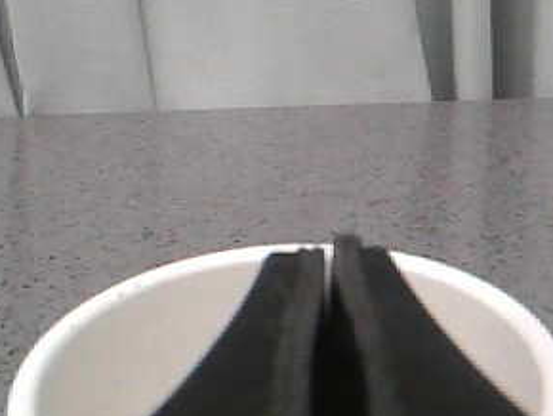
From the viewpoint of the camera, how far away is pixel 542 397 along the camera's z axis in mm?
156

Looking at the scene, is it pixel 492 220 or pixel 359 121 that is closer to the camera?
pixel 492 220

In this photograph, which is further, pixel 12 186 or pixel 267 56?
pixel 267 56

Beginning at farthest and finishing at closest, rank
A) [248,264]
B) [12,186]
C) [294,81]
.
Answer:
[294,81] → [12,186] → [248,264]

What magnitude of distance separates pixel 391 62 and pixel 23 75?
246 mm

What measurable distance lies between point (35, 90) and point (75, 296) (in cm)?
27.6

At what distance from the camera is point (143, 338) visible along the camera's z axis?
203 millimetres

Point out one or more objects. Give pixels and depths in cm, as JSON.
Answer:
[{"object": "white cylindrical mug", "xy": [136, 346], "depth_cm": 20.1}]

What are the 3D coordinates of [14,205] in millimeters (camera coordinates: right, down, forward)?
(-134, -2, 491)

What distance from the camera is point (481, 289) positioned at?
0.188 m

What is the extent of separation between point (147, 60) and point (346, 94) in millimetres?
137

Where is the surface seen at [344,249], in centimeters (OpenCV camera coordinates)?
(0.9, 0.5, 12.1)

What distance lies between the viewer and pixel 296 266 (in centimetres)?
11.7

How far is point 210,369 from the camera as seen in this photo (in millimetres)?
90

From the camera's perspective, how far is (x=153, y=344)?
20.5cm

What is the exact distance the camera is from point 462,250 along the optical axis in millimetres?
413

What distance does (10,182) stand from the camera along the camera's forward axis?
1.703 feet

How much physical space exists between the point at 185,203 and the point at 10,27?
220 millimetres
